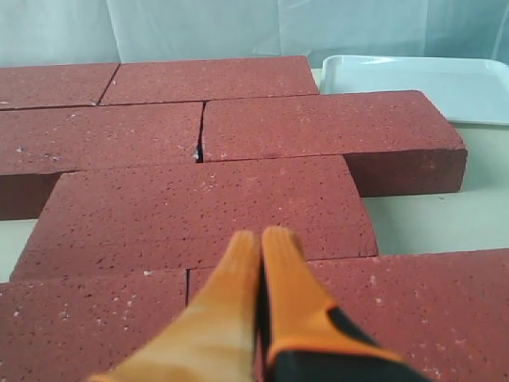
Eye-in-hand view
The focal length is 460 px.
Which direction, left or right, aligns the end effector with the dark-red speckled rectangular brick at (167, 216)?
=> left
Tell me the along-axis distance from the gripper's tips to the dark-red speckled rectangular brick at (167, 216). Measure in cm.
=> 19.6 cm
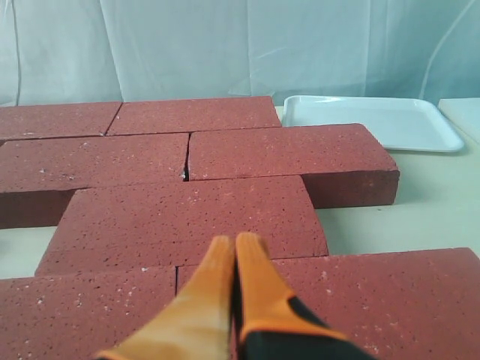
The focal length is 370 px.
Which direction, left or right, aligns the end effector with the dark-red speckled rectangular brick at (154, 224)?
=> left
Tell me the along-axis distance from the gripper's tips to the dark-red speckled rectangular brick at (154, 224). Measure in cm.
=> 19.6 cm
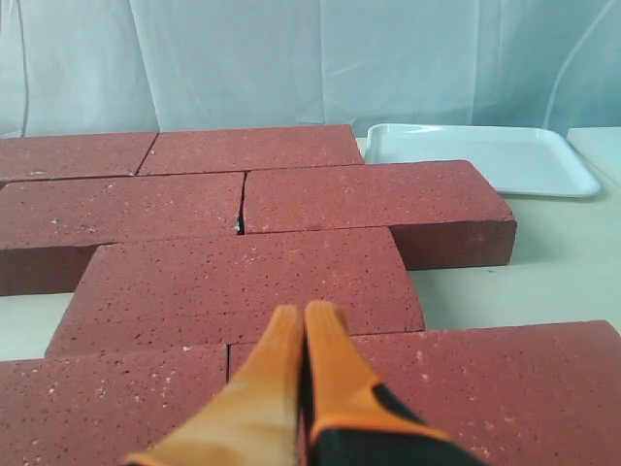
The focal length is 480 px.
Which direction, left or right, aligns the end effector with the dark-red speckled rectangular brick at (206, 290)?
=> left
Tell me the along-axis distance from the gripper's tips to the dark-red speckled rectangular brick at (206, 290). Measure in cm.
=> 19.6 cm
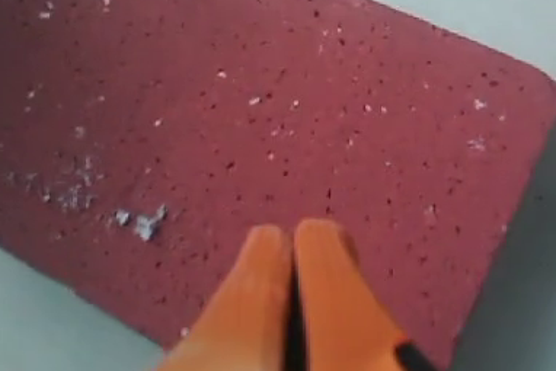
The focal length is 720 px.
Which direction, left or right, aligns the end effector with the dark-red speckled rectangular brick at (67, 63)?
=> left
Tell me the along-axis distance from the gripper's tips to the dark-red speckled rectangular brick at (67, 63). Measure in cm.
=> 11.9 cm
